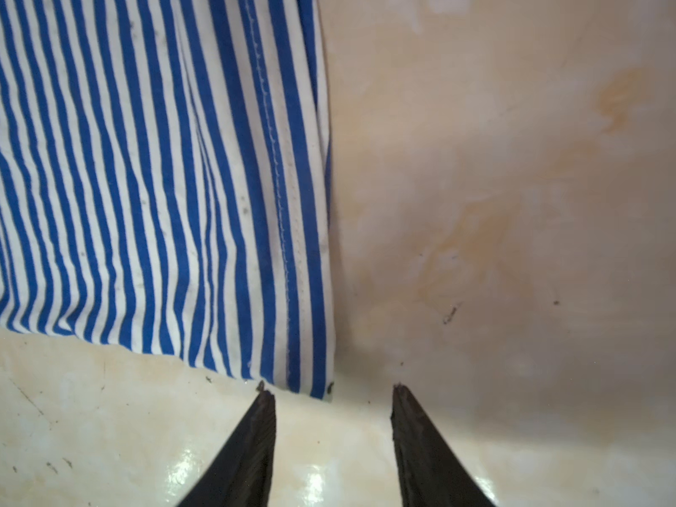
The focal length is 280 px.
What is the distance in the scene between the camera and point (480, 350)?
0.099 meters

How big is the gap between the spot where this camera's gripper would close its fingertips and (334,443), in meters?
0.035

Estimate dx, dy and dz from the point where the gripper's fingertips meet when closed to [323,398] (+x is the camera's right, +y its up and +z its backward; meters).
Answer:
(-0.004, -0.007, -0.019)

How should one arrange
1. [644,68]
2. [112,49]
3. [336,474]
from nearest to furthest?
1. [644,68]
2. [112,49]
3. [336,474]

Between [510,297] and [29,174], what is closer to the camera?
[510,297]

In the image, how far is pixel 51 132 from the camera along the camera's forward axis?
0.113m

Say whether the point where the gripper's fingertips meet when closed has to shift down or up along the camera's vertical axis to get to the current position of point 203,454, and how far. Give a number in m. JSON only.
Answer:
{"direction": "down", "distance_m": 0.041}

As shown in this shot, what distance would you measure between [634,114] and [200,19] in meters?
0.134

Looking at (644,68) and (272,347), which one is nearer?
(644,68)

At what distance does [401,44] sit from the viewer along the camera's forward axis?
84 millimetres

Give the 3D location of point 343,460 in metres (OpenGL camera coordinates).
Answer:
(0.002, -0.080, -0.120)

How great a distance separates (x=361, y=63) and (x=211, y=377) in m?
0.129

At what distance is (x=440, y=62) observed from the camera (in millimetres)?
83

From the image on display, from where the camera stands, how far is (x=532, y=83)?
0.080 m

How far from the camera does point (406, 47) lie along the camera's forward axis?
0.275ft

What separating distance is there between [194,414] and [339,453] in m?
0.068

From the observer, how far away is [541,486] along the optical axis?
0.106 m

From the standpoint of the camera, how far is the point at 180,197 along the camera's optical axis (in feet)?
0.357

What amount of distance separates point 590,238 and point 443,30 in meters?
0.072

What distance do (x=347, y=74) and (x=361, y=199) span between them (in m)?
0.037

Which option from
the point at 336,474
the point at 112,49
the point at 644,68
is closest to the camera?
the point at 644,68

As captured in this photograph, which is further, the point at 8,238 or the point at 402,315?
the point at 8,238

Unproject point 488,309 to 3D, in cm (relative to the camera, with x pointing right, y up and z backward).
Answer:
(5.0, -1.7, -9.6)

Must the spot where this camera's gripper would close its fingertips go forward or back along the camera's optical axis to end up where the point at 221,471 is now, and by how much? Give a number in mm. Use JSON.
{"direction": "back", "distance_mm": 32}

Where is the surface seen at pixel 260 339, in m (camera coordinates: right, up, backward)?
(-0.031, -0.032, -0.113)

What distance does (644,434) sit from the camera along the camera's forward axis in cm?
9.5

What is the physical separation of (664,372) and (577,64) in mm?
90
